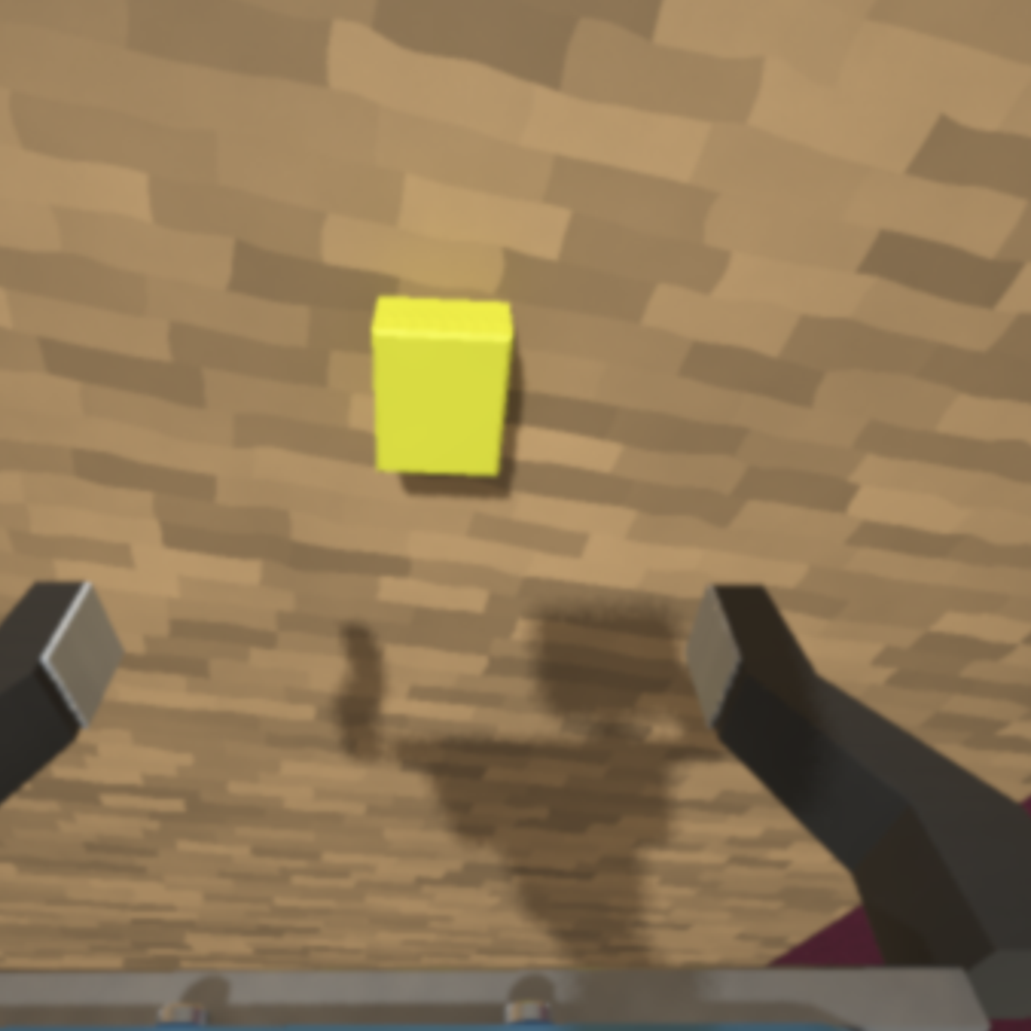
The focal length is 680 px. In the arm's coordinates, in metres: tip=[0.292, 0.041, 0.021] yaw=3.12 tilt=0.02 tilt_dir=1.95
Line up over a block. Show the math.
Block: at (440, 385)
Spot straight below the gripper: (420, 397)
Gap right in the image ~ 0.006 m
Gap up in the image ~ 0.003 m
Image right, in the arm's axes = (cos(yaw), sin(yaw)) = (cos(3.12), sin(3.12)) = (-1.000, 0.022)
Image up, in the arm's axes = (-sin(yaw), cos(yaw)) = (-0.022, -1.000)
Move = gap right * image right + gap up * image up = 0.006 * (-1.000, 0.022) + 0.003 * (-0.022, -1.000) = (-0.006, -0.003) m
Goal = tip + move = (0.292, 0.041) + (-0.006, -0.003) = (0.286, 0.038) m
Length of the move = sqrt((-0.006)**2 + (-0.003)**2) = 0.007 m
Lined up before moving (within 0.02 m)? 0.007 < 0.02, so yes
